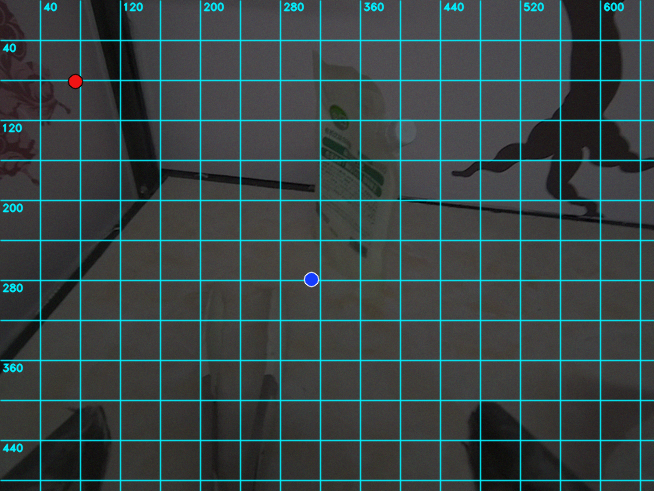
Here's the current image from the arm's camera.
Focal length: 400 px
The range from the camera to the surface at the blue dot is 43.7 centimetres.
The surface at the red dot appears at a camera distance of 44.8 centimetres.
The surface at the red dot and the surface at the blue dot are 36.5 centimetres apart.
